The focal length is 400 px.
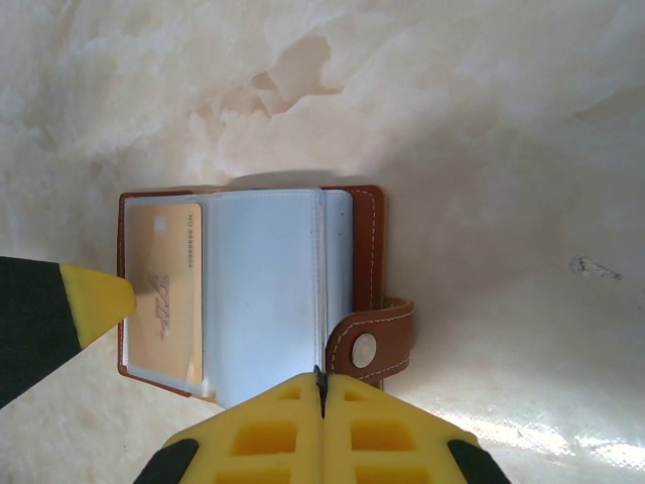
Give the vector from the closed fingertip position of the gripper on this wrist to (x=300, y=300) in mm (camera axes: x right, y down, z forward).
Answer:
(-8, -16, 47)

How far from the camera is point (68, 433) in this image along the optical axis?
0.277m

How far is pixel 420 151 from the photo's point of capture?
0.139 m

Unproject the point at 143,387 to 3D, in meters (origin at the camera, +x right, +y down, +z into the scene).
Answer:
(-0.104, 0.082, 0.228)

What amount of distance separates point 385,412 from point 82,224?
251 mm

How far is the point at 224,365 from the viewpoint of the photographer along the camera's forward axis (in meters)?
0.162

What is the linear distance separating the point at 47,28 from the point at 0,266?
0.675 feet

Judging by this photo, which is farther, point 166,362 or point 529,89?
point 166,362

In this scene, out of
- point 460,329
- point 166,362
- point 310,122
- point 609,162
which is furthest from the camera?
point 166,362

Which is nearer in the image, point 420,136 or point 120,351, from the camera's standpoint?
point 420,136

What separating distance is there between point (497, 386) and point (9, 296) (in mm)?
175

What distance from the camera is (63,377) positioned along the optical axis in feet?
0.904

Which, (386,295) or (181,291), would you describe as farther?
(181,291)

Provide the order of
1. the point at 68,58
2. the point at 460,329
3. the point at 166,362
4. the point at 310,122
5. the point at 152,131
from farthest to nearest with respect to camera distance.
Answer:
the point at 68,58 → the point at 152,131 → the point at 166,362 → the point at 310,122 → the point at 460,329

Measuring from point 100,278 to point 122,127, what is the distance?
0.336 feet

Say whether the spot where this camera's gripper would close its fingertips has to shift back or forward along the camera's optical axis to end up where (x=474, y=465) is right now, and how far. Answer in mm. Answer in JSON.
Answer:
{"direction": "back", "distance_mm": 37}

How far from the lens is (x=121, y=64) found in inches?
8.82

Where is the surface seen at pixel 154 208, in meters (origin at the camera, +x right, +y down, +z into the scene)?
(-0.081, -0.018, 0.190)

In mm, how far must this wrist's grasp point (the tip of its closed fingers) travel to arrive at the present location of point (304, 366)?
47

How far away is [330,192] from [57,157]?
0.223m

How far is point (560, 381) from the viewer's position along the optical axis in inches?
4.73

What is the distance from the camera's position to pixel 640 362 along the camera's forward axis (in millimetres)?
110

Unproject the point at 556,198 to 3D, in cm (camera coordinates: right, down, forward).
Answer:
(7.0, -1.4, 11.8)

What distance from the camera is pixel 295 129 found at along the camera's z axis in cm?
16.5

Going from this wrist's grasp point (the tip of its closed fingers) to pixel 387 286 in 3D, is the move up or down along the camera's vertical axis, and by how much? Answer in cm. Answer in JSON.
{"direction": "up", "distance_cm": 2.0}

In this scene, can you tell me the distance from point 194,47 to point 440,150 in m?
0.136

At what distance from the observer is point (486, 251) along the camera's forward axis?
0.425 ft
